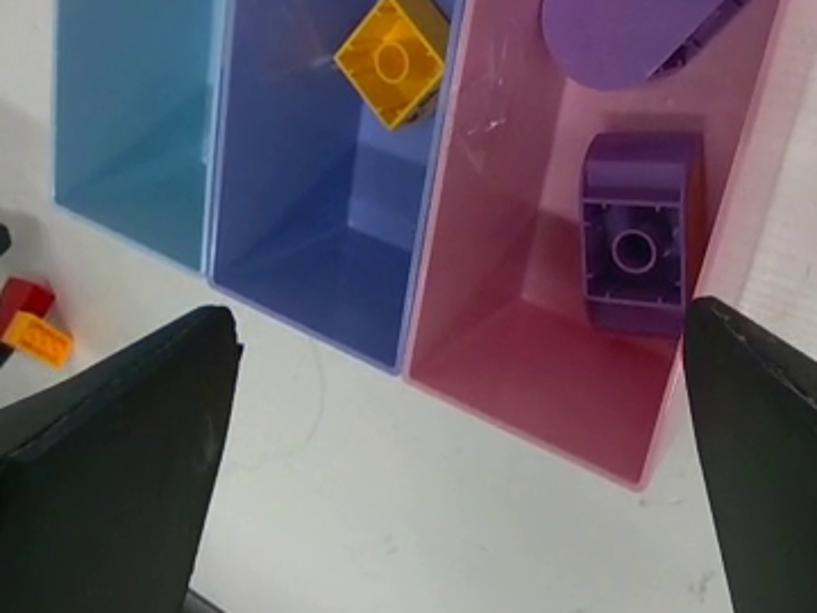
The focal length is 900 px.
### From the camera's viewpoint, would 'go left of the purple lego at pixel (x=638, y=175)' be a good hint for finding the yellow-orange lego at pixel (x=391, y=60)? Format: JSON
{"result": "yes"}

### As the camera sees it, on which side, left or right, is the yellow-orange lego at pixel (x=391, y=60) free to be touched without a sideways swipe also catching the purple lego at pixel (x=638, y=175)? Format: JSON
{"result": "left"}

### Which side of the photo, bottom or top, should a crop start from so that the yellow-orange lego at pixel (x=391, y=60) disappears before the purple lego at pixel (x=638, y=175)? Format: JSON
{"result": "top"}

